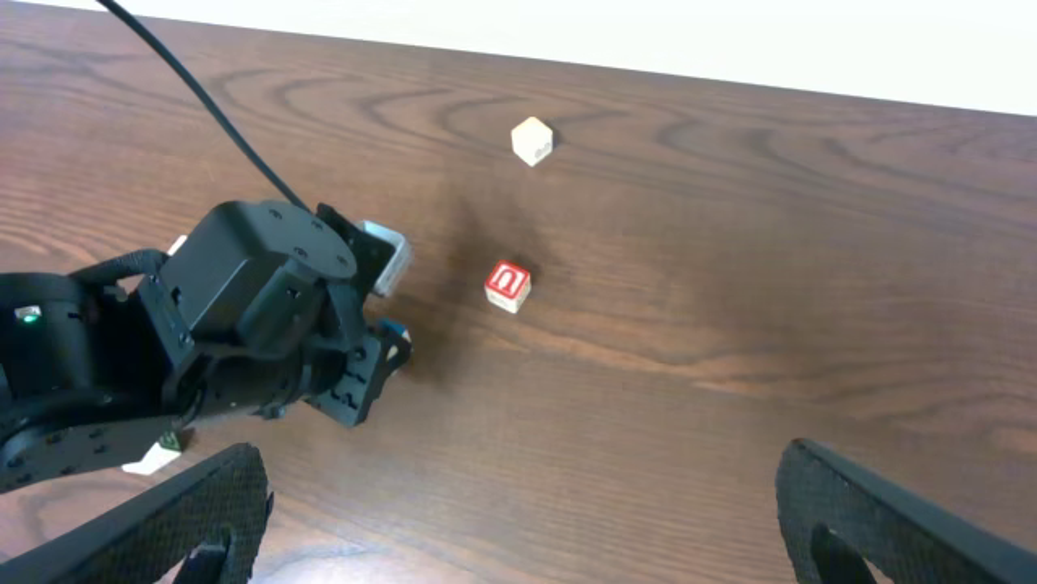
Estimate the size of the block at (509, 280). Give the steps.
True size ≈ 3.8 cm
Edge pixels: (498, 305), (517, 266)
Size in pixels = √((517 - 498)² + (305 - 266)²) = 43 px
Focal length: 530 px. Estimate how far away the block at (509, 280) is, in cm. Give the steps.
Distance = focal length × true size / size in pixels = 530 × 3.8 / 43 = 46.8 cm
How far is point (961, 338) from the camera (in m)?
0.44
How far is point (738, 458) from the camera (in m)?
0.41
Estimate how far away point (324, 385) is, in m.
0.34
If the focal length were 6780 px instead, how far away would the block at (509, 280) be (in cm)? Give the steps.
Distance = focal length × true size / size in pixels = 6780 × 3.8 / 43 = 599.2 cm
